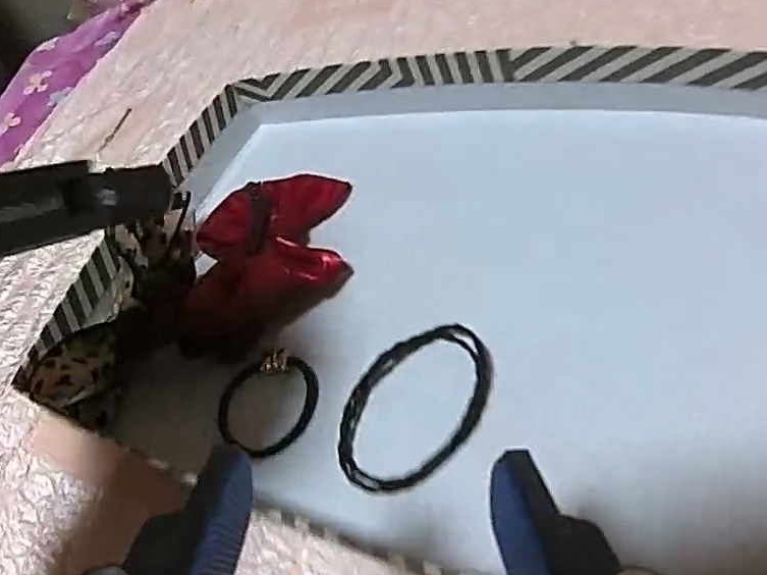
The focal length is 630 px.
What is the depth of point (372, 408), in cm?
22.4
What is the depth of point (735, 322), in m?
0.18
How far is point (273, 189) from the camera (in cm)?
30.7
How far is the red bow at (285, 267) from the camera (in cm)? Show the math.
True span: about 6.0 cm
Endpoints: (211, 267), (349, 267)
Apparent span = 349 - 211 = 138 px
Distance = focal length * true span / apparent span = 630 * 6.0 / 138 = 27.4 cm
